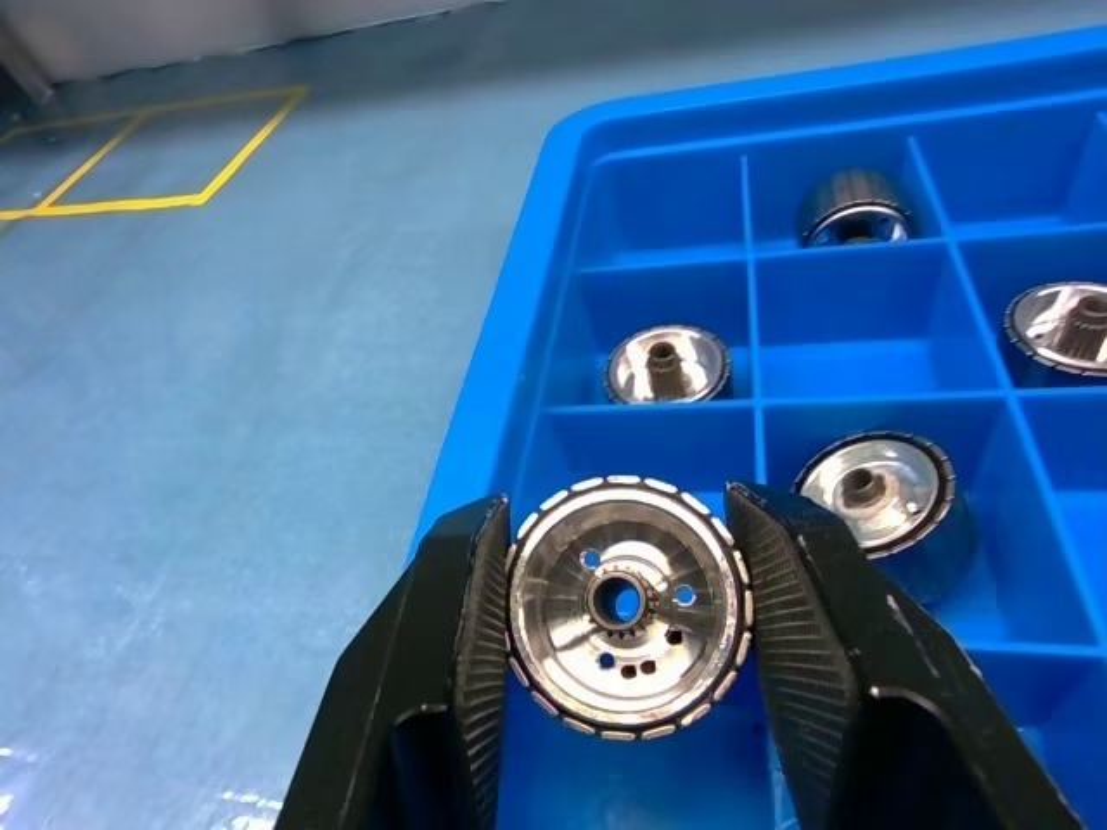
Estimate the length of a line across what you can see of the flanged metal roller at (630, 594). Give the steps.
Physical span ~ 3.8 cm
Opposite edges: (630, 476), (630, 739)
Span in pixels = 739 - 476 = 263 px
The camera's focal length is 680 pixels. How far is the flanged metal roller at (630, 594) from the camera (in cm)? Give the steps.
Depth = focal length * physical span / span in pixels = 680 * 3.8 / 263 = 9.8 cm
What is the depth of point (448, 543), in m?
0.087
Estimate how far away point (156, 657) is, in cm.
20.5
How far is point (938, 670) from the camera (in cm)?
6.4
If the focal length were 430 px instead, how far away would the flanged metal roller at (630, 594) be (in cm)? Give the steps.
Depth = focal length * physical span / span in pixels = 430 * 3.8 / 263 = 6.2 cm
